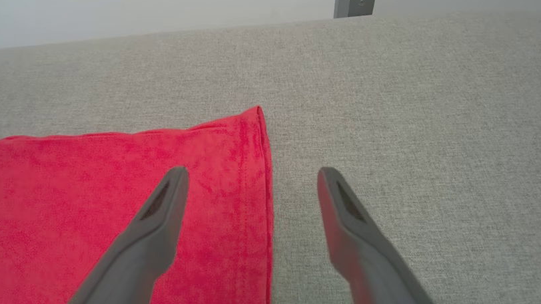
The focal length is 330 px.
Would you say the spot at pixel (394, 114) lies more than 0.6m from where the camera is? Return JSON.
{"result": false}

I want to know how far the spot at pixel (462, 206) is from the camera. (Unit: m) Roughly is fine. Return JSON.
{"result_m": 0.22}

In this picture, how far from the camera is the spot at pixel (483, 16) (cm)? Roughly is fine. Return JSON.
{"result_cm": 35}

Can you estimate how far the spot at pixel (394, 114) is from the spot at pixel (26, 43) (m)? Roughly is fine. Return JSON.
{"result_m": 0.63}

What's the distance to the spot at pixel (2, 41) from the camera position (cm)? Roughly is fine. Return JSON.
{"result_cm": 54}

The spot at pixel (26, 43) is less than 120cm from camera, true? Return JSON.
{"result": true}

